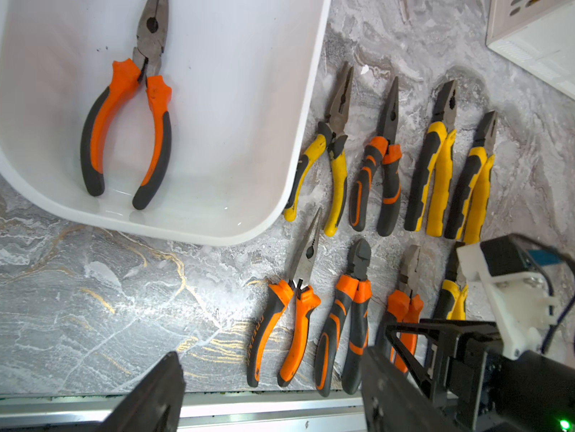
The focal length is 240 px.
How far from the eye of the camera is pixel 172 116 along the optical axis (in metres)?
0.192

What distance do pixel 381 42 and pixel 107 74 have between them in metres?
0.266

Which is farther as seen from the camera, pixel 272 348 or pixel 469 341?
pixel 272 348

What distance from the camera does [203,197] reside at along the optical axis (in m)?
0.204

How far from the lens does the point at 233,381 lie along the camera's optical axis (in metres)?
0.226

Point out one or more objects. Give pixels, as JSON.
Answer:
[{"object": "storage box", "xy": [191, 233]}]

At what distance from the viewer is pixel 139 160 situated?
0.184 metres

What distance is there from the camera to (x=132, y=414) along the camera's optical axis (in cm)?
5.8

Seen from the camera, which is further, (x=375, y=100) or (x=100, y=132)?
(x=375, y=100)

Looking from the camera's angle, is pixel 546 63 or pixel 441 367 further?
pixel 546 63

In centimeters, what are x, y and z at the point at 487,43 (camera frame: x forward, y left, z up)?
(34.1, -26.2, 21.2)

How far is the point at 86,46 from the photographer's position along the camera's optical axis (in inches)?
6.59

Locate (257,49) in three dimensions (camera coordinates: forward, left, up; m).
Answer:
(0.217, 0.027, 0.139)

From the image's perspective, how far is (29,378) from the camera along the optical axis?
160 millimetres

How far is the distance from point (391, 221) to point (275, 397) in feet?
0.700

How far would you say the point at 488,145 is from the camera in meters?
0.337

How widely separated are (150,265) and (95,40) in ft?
0.529

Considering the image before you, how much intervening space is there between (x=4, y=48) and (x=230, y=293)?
19.8 cm
